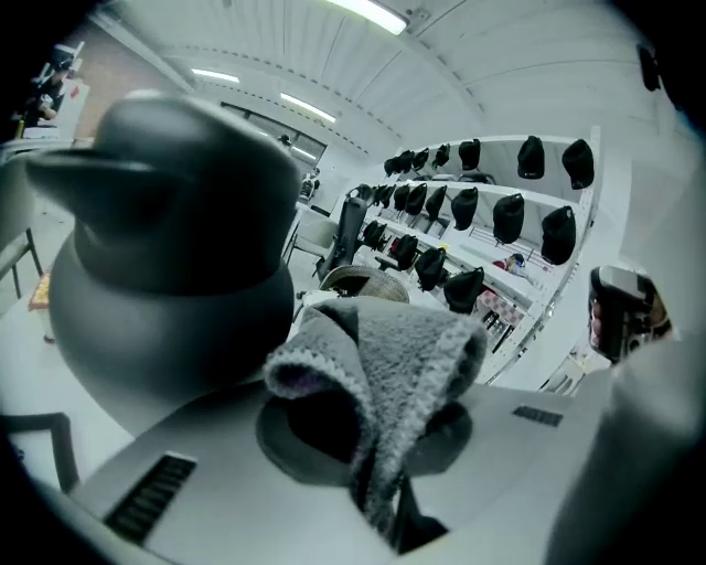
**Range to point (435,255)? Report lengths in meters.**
0.882

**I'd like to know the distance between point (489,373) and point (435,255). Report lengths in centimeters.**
64.6

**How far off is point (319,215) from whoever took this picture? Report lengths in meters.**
2.037

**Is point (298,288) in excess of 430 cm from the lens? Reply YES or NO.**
NO

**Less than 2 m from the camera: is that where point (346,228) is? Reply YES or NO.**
YES

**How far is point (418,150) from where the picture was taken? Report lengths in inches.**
54.6

